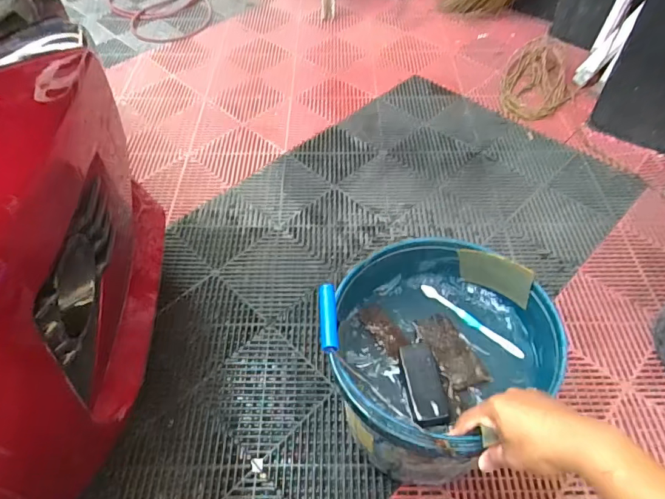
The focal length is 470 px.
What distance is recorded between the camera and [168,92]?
1.606 metres

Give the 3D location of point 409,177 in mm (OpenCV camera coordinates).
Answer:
(221, -205, 1330)

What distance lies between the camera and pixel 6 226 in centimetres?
43.0

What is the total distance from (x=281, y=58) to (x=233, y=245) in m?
0.927

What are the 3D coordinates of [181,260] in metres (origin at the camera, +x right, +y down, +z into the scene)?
(-0.363, 0.027, 1.122)

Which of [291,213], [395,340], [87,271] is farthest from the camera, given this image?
[291,213]

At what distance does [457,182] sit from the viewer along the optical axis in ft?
4.306

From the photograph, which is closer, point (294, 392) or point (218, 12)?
point (294, 392)

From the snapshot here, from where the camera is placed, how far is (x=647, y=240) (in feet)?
3.968

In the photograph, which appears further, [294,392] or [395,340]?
[294,392]

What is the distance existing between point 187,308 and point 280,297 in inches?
8.15

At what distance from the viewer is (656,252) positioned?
46.64 inches

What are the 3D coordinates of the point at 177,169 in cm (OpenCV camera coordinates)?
(-44.8, -23.0, 134.4)

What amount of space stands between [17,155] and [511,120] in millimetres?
1457

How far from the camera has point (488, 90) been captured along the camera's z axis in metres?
1.642

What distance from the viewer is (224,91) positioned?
1.611 m

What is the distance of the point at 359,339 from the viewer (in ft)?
2.298

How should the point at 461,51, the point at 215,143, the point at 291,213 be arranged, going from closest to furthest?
the point at 291,213
the point at 215,143
the point at 461,51

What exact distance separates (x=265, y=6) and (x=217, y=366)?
1.743 meters

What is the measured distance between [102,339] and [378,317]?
391 millimetres

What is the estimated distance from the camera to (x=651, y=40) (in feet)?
4.329

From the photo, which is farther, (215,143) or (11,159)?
(215,143)

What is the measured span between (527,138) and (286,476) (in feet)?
3.998
